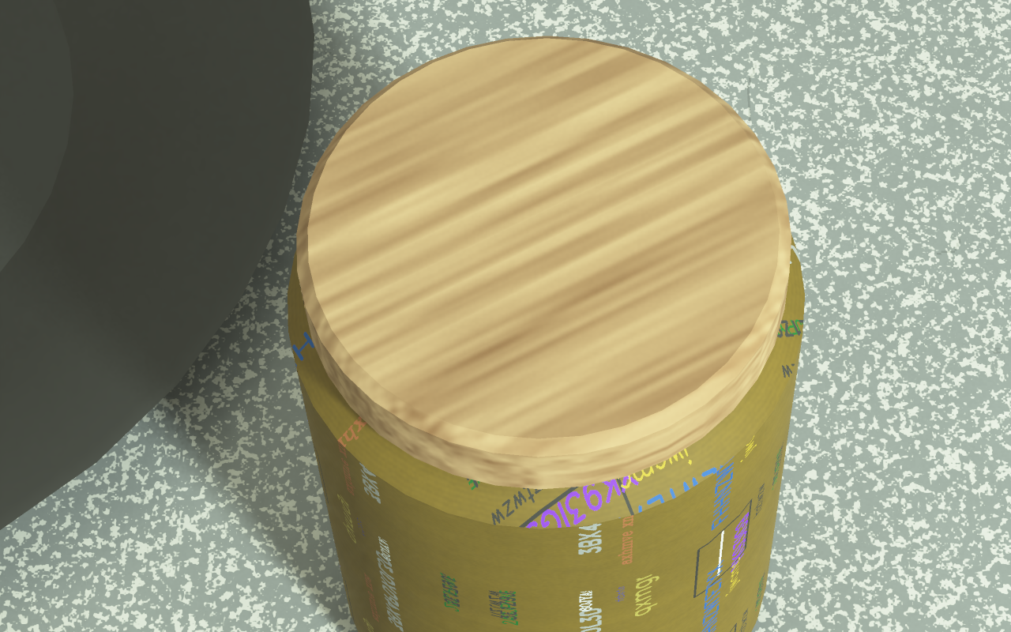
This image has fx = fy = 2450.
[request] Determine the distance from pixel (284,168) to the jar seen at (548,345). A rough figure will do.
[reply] 161 millimetres
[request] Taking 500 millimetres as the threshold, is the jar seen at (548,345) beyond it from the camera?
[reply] no
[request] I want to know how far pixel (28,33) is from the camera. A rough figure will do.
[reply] 560 millimetres
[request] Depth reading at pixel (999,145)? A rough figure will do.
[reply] 540 millimetres
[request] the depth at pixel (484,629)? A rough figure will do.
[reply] 419 millimetres
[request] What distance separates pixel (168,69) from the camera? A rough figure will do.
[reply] 545 millimetres
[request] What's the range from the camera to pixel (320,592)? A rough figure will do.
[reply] 492 millimetres
